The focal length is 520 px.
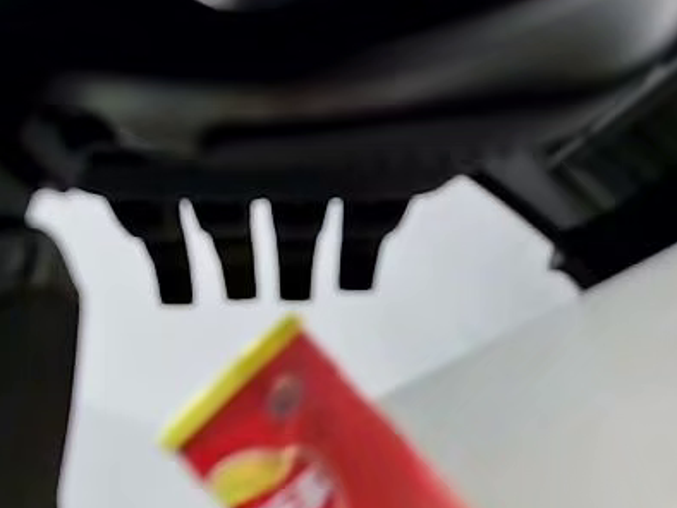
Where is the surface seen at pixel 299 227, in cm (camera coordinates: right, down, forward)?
(-0.9, -0.6, 12.5)

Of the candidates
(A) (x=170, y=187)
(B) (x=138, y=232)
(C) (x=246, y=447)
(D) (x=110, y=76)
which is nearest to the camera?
(D) (x=110, y=76)

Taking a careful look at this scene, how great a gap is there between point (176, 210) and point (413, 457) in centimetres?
10.1

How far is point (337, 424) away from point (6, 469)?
10.5 cm

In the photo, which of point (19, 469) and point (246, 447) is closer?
point (19, 469)

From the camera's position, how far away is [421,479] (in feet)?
0.49

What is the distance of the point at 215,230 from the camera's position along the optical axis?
11.4cm

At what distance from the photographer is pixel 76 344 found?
68 millimetres

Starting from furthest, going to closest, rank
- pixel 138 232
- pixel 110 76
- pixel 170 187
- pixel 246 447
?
pixel 246 447, pixel 138 232, pixel 170 187, pixel 110 76

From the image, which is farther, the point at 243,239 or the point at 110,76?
the point at 243,239

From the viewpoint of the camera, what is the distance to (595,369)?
1.421 feet

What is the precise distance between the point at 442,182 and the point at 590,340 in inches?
18.04

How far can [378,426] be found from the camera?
158mm

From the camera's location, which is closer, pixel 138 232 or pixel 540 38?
pixel 540 38

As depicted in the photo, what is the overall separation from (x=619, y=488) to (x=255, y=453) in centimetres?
24.1

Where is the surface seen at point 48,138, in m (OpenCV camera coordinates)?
(-0.035, -0.014, 0.061)

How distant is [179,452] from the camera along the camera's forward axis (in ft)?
0.50

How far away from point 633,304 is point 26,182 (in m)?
0.51

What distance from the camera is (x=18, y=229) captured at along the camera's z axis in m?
0.06

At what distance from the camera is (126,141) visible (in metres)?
0.06

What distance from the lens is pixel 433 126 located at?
6.4 centimetres

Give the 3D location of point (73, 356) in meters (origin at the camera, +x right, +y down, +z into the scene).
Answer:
(-0.037, 0.014, 0.068)
